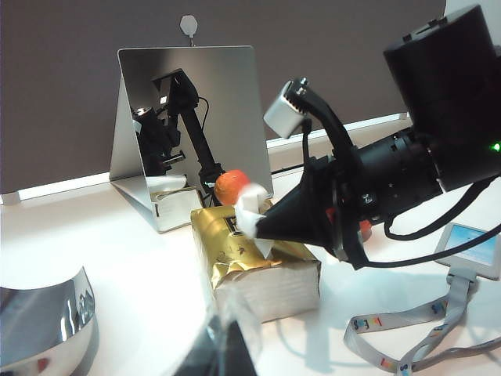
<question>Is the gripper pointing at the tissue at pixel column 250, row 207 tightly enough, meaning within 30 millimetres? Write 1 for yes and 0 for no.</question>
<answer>0</answer>
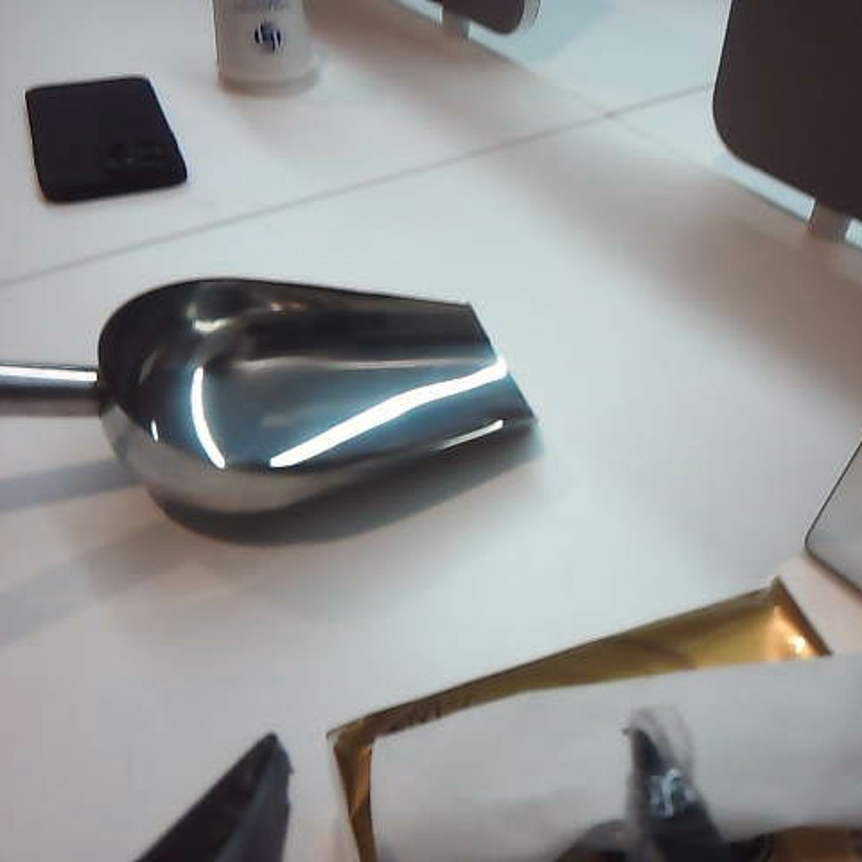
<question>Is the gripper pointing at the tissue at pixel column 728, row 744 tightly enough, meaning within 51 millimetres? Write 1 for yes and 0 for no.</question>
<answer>0</answer>
